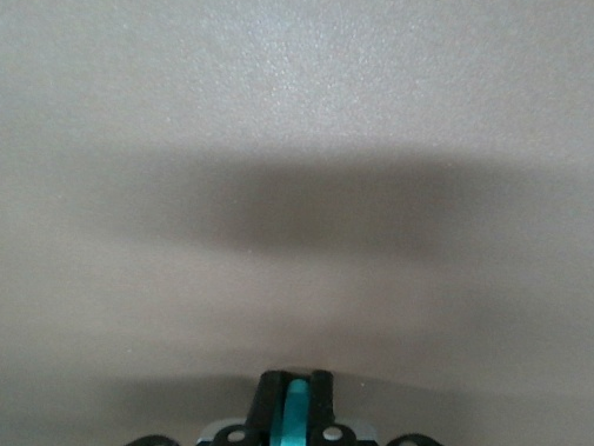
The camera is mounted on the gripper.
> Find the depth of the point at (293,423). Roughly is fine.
~14 cm
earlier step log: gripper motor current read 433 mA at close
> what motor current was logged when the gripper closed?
It was 433 mA.
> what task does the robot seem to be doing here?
Can't tell the task from this frame, it only shows the gripper facing a bare surface.
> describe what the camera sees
A plain greyish-beige surface with soft dark shadows across it, and a black and teal gripper poking in at the bottom edge.
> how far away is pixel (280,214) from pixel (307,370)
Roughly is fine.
~5 cm
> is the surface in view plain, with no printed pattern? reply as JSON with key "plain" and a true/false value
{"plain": true}
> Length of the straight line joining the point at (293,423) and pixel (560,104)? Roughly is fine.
~13 cm
